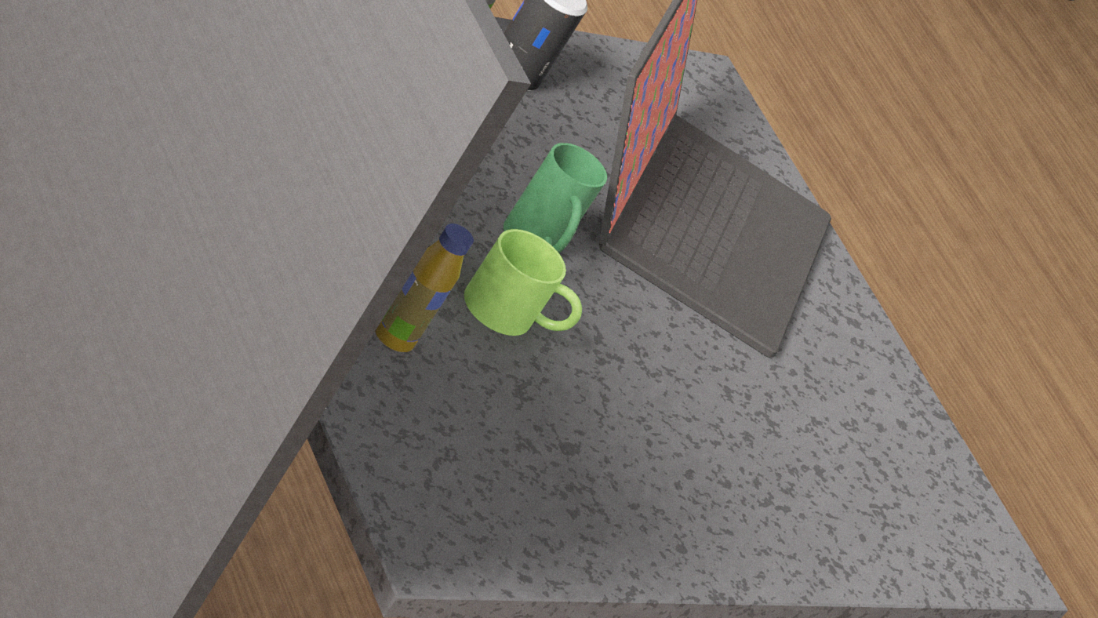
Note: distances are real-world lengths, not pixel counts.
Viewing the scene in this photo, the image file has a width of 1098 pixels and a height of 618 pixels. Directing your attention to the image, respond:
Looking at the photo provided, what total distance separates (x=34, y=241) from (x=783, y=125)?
275.9 centimetres

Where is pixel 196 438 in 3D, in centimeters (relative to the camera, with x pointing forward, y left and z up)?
(232.9, 29.2, -10.8)

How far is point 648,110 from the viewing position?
10.035 feet

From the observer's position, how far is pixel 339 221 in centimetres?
217.6

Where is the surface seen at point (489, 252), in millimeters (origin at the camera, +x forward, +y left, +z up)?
(2816, 59, 56)

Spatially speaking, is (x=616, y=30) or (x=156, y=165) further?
(x=616, y=30)

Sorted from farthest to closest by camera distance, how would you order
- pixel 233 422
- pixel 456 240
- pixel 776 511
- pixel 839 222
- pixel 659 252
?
pixel 839 222
pixel 659 252
pixel 776 511
pixel 456 240
pixel 233 422

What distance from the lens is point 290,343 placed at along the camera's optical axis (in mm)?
2221

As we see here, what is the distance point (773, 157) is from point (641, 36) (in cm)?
184.4

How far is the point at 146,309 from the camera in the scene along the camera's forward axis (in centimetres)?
241.6

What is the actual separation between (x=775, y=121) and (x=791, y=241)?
2.00m

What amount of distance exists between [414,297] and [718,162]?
0.68 m

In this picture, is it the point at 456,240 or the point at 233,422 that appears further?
the point at 456,240

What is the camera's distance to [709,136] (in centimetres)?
329.3

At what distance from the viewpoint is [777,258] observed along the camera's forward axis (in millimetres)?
3170

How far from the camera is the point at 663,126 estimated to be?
320.8 cm

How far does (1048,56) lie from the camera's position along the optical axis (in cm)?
598.6
